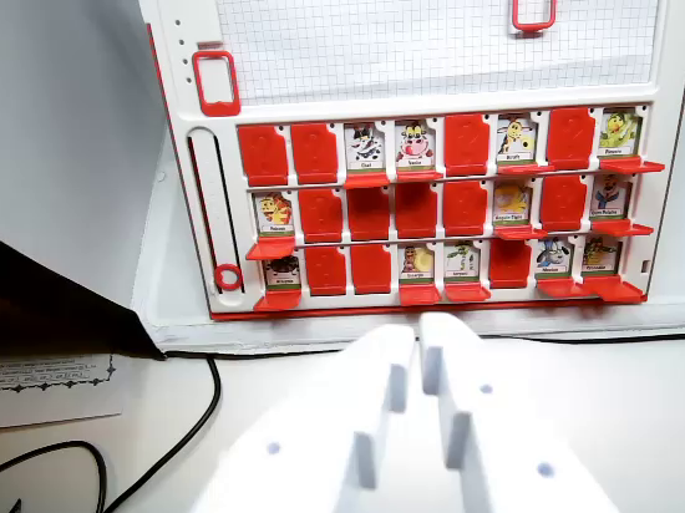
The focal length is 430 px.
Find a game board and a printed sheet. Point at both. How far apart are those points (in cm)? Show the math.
Game board: at (419, 218), depth ≈ 28.3 cm
Printed sheet: at (39, 379), depth ≈ 30.4 cm
Gap across the image ≈ 28.7 cm
Depth gap = 30.4 − 28.3 = 2.1 cm
Straight-line distance = √(gap across the image² + depth gap²) = √(28.7² + 2.1²) = 28.8 cm
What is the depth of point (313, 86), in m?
0.257
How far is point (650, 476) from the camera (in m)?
0.275
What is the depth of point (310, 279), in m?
0.299
